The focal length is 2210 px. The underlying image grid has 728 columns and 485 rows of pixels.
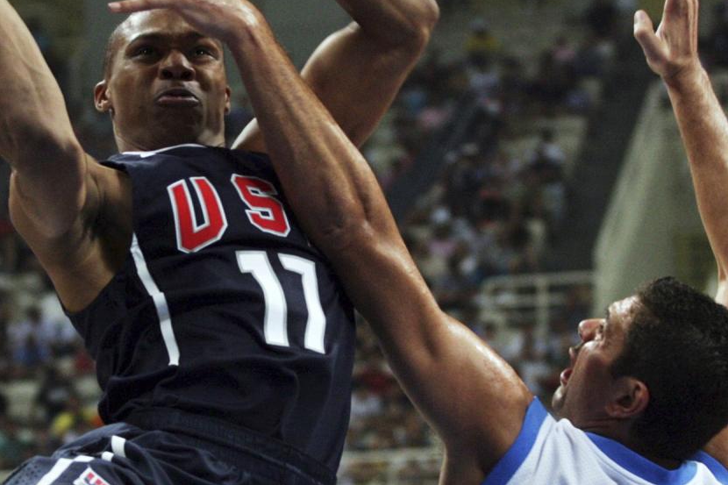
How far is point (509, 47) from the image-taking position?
102 ft

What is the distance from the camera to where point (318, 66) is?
537 centimetres

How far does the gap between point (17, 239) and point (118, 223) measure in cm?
2337

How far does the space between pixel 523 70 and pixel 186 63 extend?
980 inches

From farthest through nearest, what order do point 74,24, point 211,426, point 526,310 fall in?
1. point 74,24
2. point 526,310
3. point 211,426

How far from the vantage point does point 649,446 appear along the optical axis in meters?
4.48

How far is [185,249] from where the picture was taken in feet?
15.3

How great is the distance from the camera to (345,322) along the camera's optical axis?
4.80m

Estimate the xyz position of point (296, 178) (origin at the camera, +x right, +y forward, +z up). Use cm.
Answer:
(-14, 459, 13)

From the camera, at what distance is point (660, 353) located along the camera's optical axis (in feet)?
14.3

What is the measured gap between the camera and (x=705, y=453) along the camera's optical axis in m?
4.70

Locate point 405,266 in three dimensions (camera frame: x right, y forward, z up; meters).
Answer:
(0.08, 4.49, -0.05)

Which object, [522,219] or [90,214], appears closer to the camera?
[90,214]

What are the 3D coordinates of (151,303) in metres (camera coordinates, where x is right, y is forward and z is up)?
(-0.45, 4.69, -0.13)

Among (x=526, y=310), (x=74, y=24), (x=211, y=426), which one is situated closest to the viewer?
(x=211, y=426)

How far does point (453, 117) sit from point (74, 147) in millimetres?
23671

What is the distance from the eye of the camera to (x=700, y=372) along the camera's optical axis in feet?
14.3

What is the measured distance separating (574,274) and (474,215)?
1934mm

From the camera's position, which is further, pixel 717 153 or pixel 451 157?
pixel 451 157

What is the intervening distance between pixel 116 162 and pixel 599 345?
1154mm

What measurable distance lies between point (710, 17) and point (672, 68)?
84.2ft

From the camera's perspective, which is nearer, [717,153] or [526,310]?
[717,153]

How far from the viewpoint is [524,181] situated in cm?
2636
